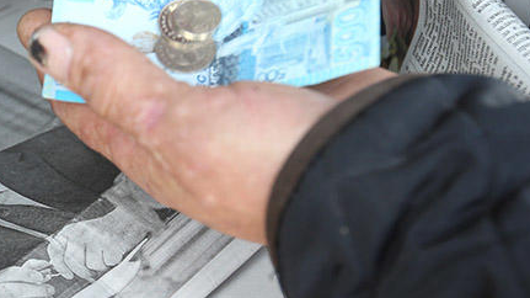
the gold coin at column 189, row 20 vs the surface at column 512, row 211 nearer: the surface at column 512, row 211
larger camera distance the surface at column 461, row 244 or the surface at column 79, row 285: the surface at column 79, row 285
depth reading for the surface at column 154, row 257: 44.6 cm
